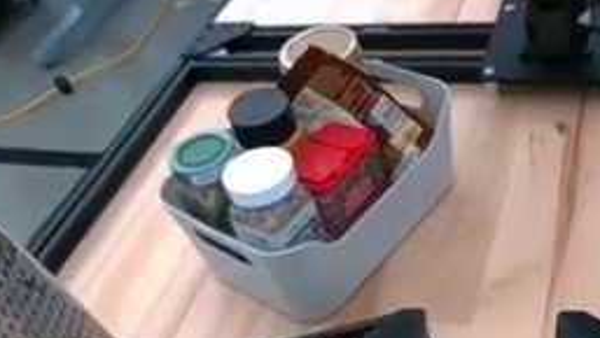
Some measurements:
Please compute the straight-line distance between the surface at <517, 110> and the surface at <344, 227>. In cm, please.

~21.5 centimeters

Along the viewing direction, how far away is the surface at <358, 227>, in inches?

~20.0 inches

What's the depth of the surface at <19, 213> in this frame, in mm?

~2205 millimeters

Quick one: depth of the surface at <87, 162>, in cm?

~230.1 centimeters

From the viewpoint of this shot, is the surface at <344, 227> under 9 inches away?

nope

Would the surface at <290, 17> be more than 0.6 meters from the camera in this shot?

yep

